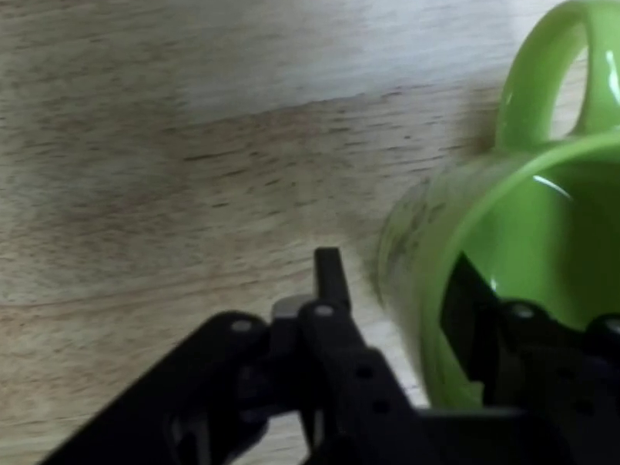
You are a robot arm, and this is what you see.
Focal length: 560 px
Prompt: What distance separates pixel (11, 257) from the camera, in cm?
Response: Depth: 21.4 cm.

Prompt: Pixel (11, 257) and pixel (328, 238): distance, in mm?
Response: ~122 mm

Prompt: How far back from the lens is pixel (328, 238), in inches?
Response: It's 8.4 in away.

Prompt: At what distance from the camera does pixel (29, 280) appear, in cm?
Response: Its depth is about 21.5 cm.

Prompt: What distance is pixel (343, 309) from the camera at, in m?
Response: Looks like 0.131 m.

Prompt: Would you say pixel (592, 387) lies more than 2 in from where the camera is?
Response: Yep.

